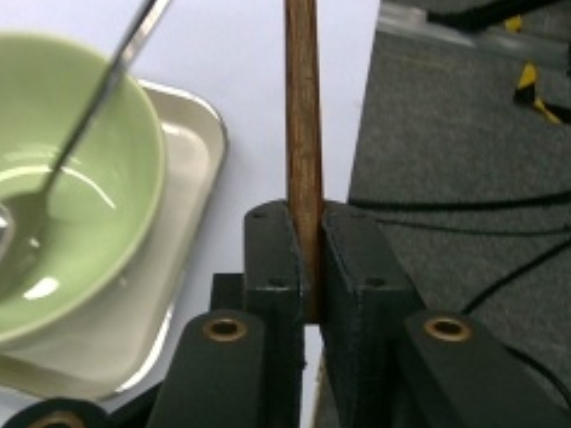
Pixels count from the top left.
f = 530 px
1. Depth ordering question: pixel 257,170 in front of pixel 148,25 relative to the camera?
No
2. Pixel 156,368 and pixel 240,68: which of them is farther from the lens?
Pixel 240,68
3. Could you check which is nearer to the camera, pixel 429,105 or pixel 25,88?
Pixel 25,88
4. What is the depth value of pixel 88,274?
0.212 metres
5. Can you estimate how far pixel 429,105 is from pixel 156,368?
1.017 metres
